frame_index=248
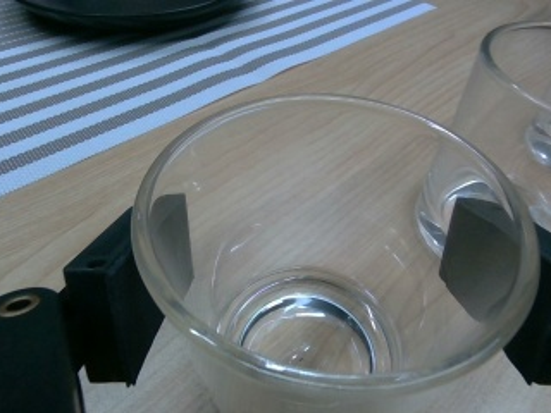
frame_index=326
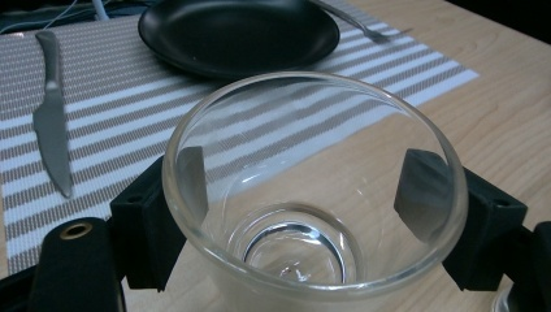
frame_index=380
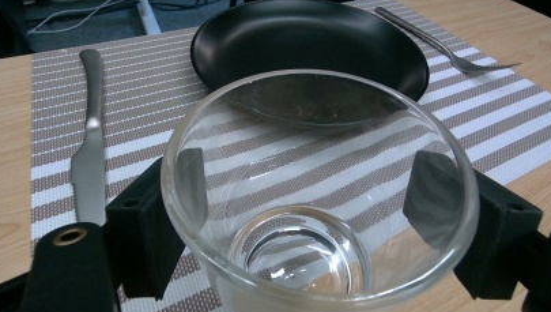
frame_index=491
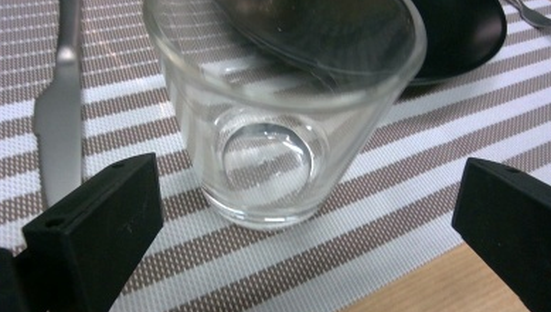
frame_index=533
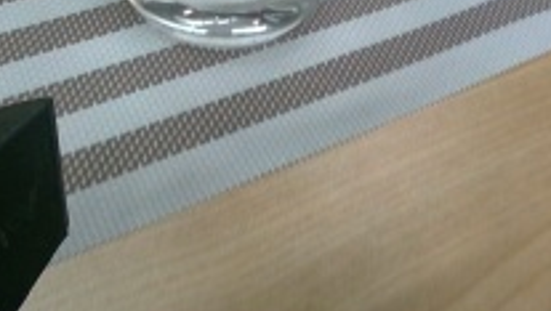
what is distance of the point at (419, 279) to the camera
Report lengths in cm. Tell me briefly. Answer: Somewhere near 14.2 cm.
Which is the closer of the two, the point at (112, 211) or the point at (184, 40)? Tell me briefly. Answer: The point at (112, 211), it seems.
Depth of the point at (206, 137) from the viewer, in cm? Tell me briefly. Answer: 15.4 cm, roughly.
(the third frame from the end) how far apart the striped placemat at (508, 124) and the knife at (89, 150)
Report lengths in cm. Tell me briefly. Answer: Close to 34.3 cm.
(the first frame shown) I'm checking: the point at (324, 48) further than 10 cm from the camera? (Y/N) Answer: Y
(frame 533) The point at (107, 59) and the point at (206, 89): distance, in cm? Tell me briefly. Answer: Best guess: 2.9 cm.
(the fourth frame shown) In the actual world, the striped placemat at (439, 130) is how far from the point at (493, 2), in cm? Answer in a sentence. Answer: That's roughly 11.9 cm.
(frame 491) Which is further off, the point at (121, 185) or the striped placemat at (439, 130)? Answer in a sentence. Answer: It's the striped placemat at (439, 130).
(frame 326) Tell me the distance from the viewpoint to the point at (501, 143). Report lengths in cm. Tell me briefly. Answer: Maybe 25.0 cm.
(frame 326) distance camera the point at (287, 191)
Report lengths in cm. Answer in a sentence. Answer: It's roughly 14.3 cm from the lens.
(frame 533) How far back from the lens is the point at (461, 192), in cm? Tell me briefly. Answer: Close to 15.5 cm.
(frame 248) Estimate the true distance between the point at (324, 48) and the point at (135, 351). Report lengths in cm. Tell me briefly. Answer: Around 27.5 cm.
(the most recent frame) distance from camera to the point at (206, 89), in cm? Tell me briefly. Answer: Maybe 16.2 cm.
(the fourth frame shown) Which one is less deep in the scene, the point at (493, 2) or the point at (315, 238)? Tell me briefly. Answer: Closer: the point at (315, 238)
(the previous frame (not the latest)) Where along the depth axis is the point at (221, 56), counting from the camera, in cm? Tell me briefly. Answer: Maybe 19.3 cm.
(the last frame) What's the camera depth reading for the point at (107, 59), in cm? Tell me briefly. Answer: Somewhere near 16.2 cm.
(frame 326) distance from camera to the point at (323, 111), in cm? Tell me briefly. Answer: Somewhere near 11.6 cm.
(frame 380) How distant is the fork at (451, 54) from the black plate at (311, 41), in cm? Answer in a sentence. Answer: My estimate is 16.0 cm.
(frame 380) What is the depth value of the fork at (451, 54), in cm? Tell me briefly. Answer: Around 32.7 cm.
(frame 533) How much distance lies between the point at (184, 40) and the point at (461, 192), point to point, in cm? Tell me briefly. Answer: Around 8.9 cm, point to point.
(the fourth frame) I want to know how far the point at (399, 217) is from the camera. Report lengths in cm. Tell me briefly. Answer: 14.5 cm.
